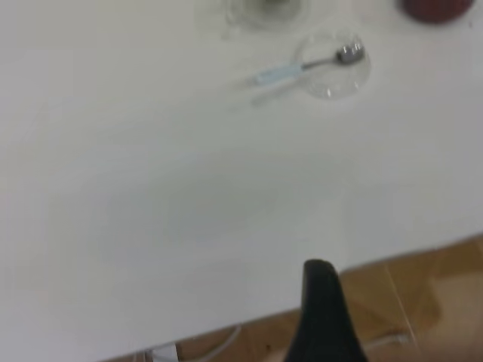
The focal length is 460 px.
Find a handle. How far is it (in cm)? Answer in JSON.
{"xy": [269, 77], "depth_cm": 53.1}
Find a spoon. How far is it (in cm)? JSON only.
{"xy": [349, 54], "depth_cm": 53.3}
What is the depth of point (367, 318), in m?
1.20
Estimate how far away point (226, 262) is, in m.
0.46
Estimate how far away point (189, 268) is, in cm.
46.0
